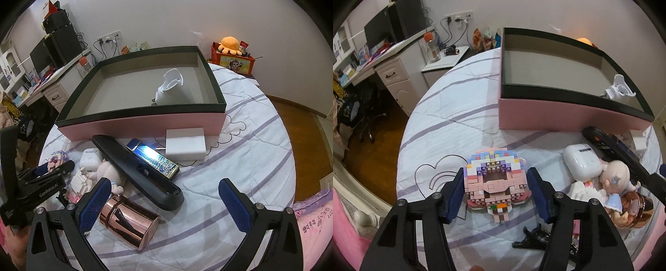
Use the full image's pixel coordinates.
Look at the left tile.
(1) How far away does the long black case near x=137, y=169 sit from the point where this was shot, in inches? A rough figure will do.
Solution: 5
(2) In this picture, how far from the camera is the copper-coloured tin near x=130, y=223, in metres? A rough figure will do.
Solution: 0.10
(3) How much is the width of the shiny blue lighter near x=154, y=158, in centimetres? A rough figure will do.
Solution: 2
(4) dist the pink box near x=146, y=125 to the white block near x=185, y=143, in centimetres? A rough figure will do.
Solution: 6
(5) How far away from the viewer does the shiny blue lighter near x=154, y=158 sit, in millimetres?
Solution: 160
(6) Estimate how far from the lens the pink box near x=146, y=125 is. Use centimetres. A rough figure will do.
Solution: 17
